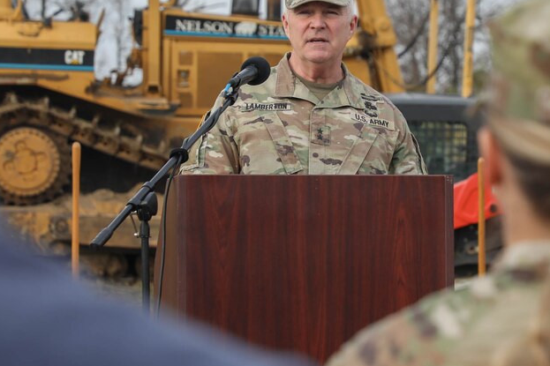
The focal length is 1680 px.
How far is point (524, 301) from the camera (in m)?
2.107
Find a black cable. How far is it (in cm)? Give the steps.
Pixel: (163, 241)
Edge pixels: (158, 317), (173, 169)
Apparent span = sqrt((173 - 158)^2 + (317 - 169)^2) = 149 px
True span: about 35.9 cm
Distance from the camera = focal length * true span / apparent span = 1680 * 35.9 / 149 = 404.8 cm
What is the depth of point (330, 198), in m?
3.820
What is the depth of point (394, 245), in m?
3.862
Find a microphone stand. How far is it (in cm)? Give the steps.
Pixel: (149, 198)
Edge pixels: (143, 308), (228, 85)
Apparent span = sqrt((228 - 143)^2 + (308 - 85)^2) = 239 px
True span: about 56.4 cm
Distance from the camera = focal length * true span / apparent span = 1680 * 56.4 / 239 = 396.5 cm
